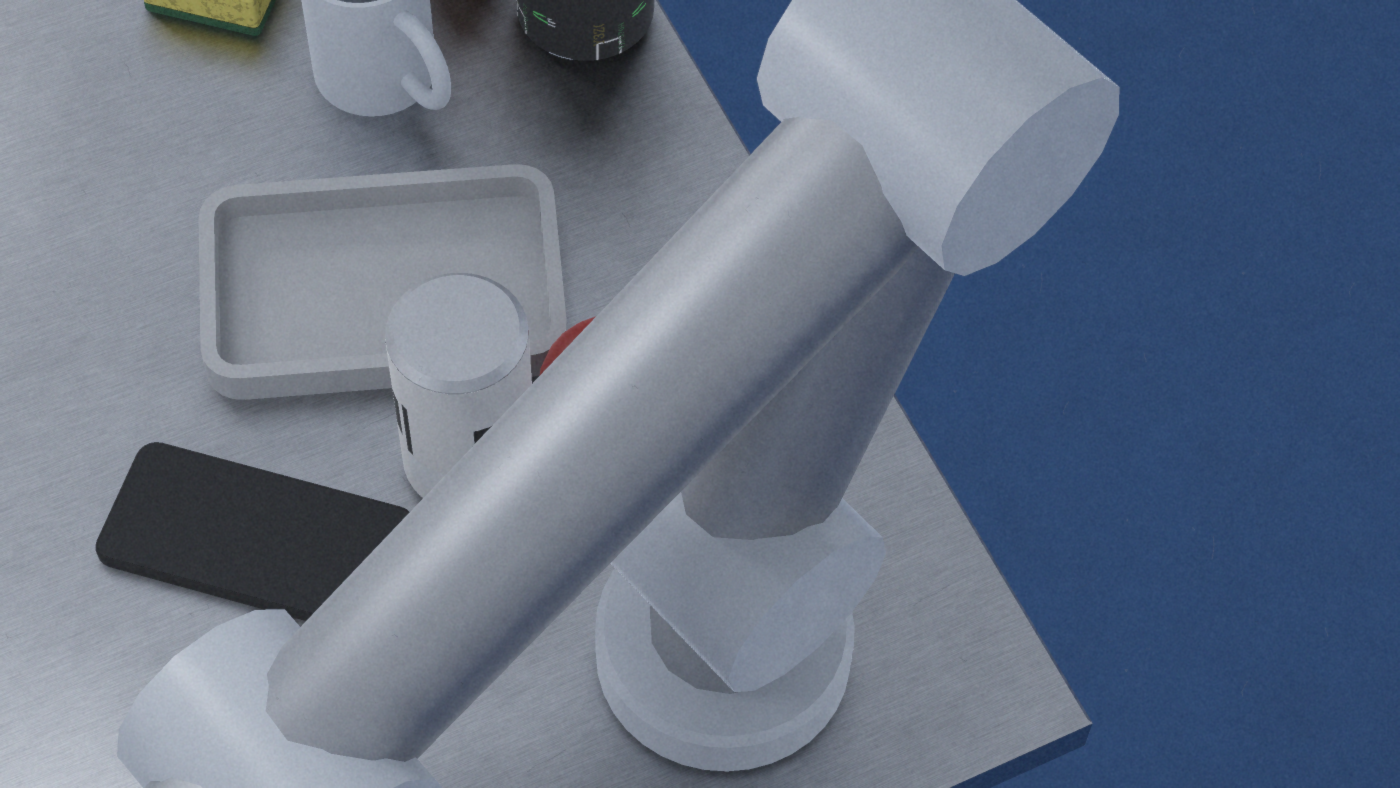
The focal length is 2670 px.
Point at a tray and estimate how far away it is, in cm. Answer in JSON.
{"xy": [351, 261], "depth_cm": 138.9}
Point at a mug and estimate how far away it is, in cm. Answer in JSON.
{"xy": [376, 55], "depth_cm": 139.8}
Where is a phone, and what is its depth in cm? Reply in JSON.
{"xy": [239, 530], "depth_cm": 130.0}
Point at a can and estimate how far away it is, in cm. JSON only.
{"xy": [453, 368], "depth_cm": 121.8}
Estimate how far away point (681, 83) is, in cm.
145.9
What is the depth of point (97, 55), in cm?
145.9
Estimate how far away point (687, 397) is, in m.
1.010
